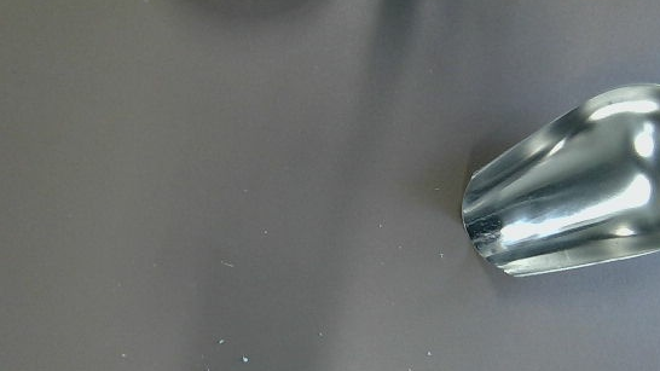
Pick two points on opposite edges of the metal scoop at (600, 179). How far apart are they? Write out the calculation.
Actual span ~ 9.4 cm
Edges: (586, 102), (615, 259)
Apparent span = sqrt((615 - 586)**2 + (259 - 102)**2) = 160 px
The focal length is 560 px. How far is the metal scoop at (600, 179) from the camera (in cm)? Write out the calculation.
Distance = focal length * actual span / apparent span = 560 * 9.4 / 160 = 32.9 cm
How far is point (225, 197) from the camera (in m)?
0.36
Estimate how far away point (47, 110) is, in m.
0.37
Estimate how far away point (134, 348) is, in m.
0.36
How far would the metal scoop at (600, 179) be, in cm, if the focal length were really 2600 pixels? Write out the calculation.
Distance = focal length * actual span / apparent span = 2600 * 9.4 / 160 = 152.8 cm
